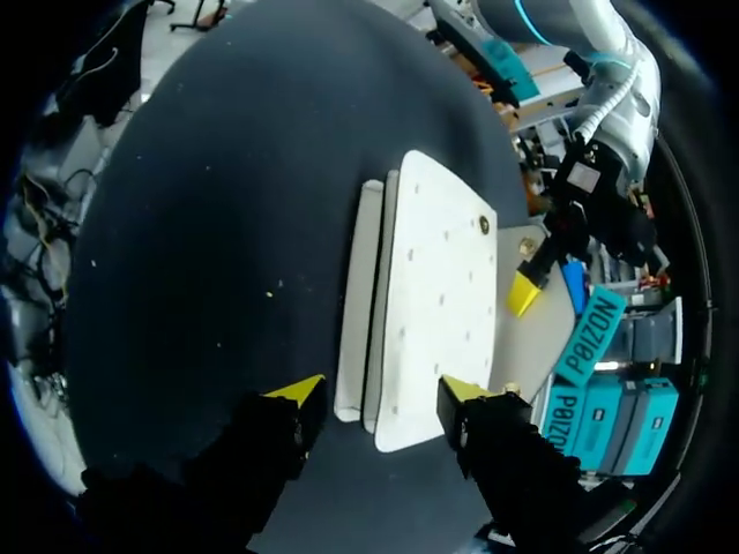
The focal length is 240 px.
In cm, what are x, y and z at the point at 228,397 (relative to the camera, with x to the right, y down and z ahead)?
(-9.3, 6.7, 11.5)

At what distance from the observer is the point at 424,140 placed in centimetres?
25.9

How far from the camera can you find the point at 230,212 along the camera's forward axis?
0.125 metres

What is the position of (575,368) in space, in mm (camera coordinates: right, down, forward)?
(682, 291, 633)

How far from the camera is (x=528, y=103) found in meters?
2.110

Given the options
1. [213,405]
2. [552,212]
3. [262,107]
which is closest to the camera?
[213,405]

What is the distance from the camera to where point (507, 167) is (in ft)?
1.550

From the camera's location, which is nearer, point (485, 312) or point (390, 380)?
point (390, 380)

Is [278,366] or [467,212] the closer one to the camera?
[278,366]

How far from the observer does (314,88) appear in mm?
164

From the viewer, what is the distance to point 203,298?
11.2cm

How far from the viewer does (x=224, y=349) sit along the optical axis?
0.118 metres

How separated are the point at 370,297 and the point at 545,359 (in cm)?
16.8

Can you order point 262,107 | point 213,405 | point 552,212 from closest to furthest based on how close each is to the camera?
1. point 213,405
2. point 262,107
3. point 552,212

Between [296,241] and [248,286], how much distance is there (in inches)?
1.72

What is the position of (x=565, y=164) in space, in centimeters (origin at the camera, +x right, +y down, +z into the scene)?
(17.1, -11.5, 16.1)

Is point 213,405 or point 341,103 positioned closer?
point 213,405

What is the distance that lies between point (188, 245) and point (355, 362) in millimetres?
132

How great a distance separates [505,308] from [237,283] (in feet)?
0.754

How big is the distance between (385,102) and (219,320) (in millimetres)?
270

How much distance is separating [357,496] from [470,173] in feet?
1.411

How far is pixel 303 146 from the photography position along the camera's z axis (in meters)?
0.159

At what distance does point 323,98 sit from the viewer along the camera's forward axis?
6.71 inches
